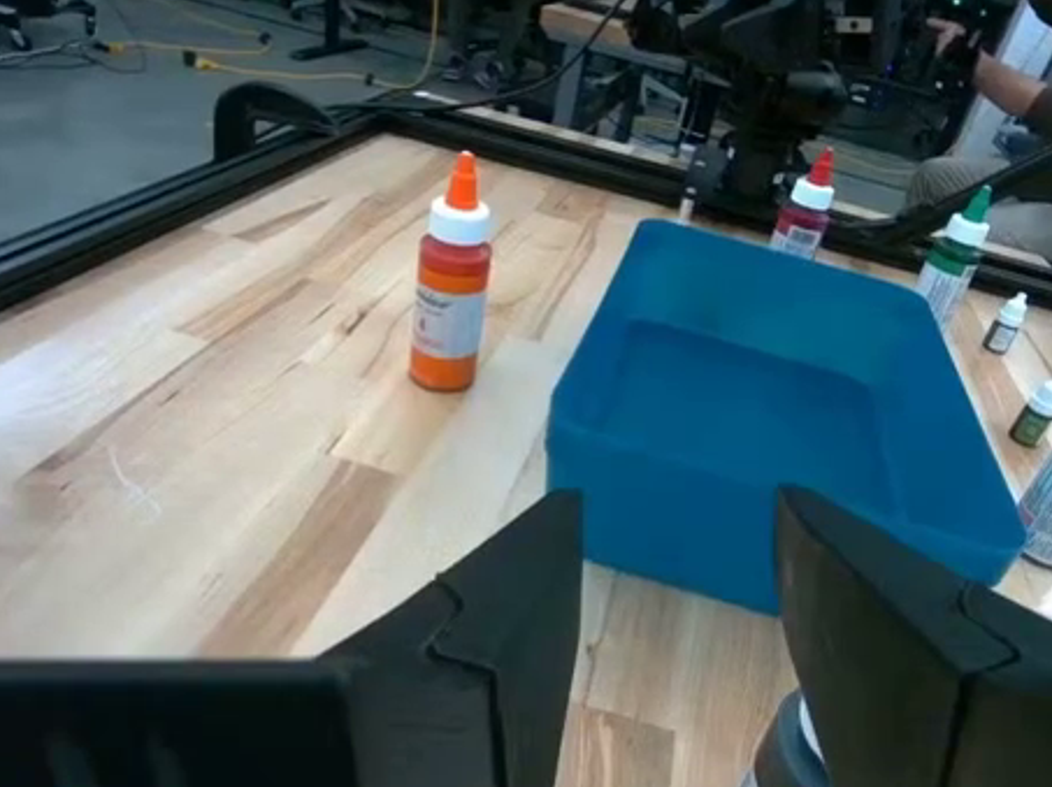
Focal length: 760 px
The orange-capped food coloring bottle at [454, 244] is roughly 0.032 meters across.
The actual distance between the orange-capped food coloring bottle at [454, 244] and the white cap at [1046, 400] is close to 0.372 meters.
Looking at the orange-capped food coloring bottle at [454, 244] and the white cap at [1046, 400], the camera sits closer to the orange-capped food coloring bottle.
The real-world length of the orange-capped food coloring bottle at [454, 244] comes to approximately 0.120 meters.
